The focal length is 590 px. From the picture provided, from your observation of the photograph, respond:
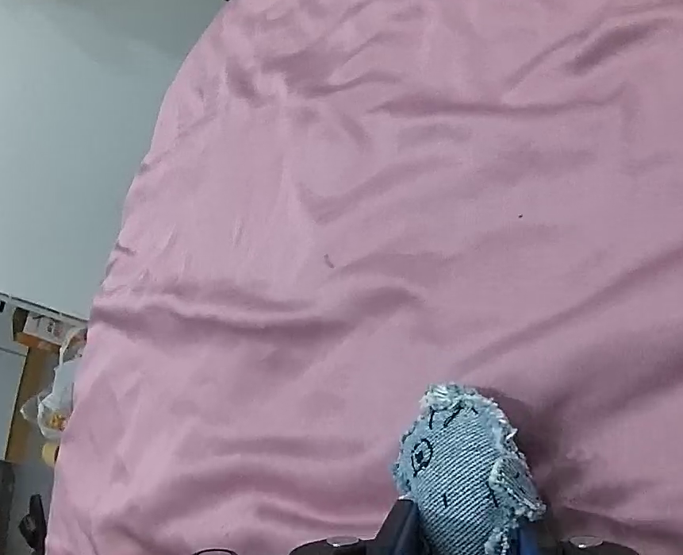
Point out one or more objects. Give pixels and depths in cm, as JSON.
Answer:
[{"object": "denim toy", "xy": [462, 483], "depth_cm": 12.5}]

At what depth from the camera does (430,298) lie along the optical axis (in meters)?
0.20

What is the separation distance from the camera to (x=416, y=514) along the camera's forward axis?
0.412 ft

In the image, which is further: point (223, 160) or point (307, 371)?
point (223, 160)

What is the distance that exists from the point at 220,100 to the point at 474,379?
0.33 metres

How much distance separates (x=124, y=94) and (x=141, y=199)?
3.436ft

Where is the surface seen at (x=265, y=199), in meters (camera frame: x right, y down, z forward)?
(-0.042, -0.042, 0.319)

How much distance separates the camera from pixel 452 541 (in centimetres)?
12.1

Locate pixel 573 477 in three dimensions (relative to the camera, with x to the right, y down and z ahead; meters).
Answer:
(0.060, 0.052, 0.139)

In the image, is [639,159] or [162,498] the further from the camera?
[162,498]

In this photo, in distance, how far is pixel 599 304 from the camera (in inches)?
6.02

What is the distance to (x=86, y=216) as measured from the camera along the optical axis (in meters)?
1.37

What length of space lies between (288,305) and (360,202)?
56mm

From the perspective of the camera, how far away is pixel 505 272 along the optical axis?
18.4 centimetres

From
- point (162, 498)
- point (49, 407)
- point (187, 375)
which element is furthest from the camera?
point (49, 407)

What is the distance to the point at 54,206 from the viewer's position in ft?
4.32

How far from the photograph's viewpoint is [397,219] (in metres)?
0.23

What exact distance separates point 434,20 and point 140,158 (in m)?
1.31
